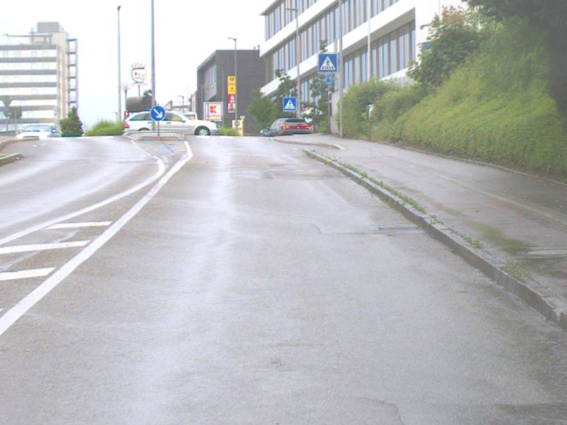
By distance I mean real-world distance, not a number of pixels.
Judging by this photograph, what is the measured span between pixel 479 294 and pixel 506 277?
156 centimetres

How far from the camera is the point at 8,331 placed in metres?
14.9

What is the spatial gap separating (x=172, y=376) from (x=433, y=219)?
16716 mm

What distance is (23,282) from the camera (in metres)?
18.7

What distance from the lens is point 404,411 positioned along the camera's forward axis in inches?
448

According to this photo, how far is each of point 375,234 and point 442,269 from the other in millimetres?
5409

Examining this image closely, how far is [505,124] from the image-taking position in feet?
161

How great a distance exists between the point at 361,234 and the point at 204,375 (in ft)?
43.2

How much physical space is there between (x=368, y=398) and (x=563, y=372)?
1615mm

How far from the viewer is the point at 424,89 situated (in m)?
76.3

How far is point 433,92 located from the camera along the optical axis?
248ft

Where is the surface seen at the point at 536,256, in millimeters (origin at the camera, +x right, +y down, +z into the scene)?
(2237, 384, 20526)

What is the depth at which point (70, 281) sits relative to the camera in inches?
744

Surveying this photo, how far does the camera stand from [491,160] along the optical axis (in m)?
48.7

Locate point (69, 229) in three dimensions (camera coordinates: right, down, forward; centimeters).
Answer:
(-239, 19, 2605)

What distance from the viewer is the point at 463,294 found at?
1810 cm

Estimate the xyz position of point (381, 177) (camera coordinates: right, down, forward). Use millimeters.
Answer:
(1786, -629, 42189)
